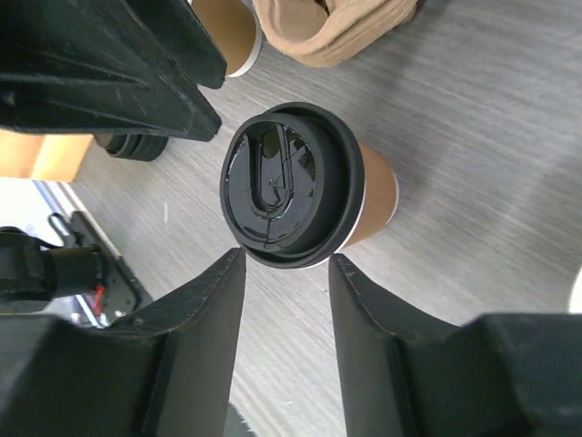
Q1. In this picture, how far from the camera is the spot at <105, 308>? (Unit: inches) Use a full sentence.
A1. The distance from the camera to the spot at <105, 308> is 18.6in.

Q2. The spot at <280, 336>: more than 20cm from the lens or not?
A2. yes

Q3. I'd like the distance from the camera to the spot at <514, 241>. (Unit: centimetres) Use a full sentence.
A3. The spot at <514, 241> sits 21.2cm from the camera.

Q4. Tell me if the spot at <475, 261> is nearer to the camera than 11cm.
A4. no

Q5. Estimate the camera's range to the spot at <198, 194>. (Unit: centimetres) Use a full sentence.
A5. The z-distance from the camera to the spot at <198, 194> is 37.5cm.

